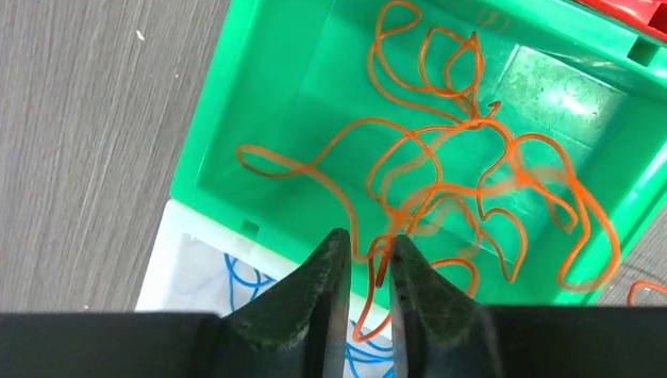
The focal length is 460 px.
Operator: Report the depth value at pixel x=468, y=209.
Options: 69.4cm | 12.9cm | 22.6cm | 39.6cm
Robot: 22.6cm
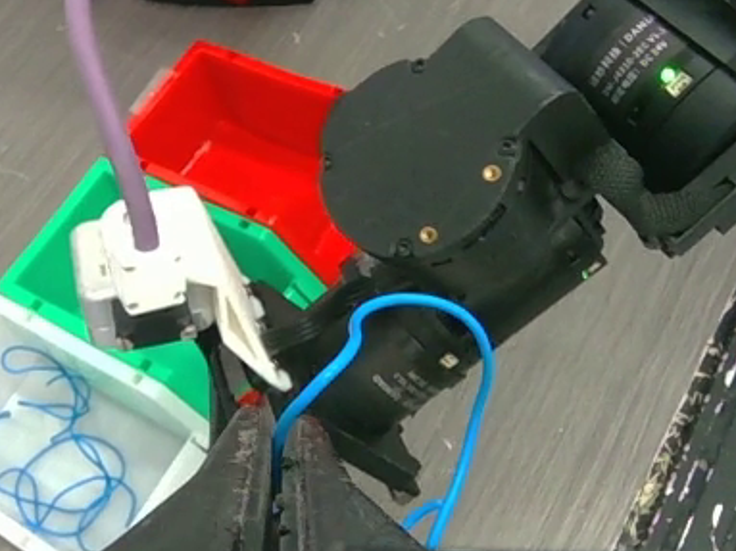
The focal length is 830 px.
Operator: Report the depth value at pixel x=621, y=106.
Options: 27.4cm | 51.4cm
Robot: 27.4cm
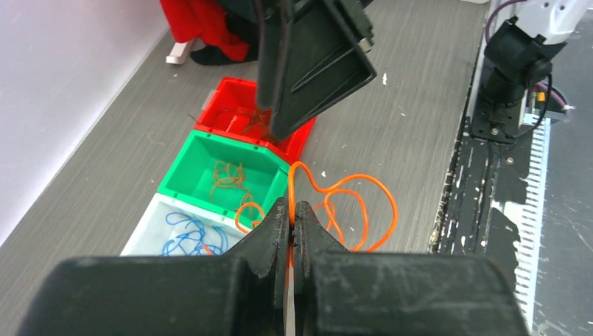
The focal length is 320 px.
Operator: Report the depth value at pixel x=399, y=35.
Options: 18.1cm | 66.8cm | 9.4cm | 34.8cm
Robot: 66.8cm
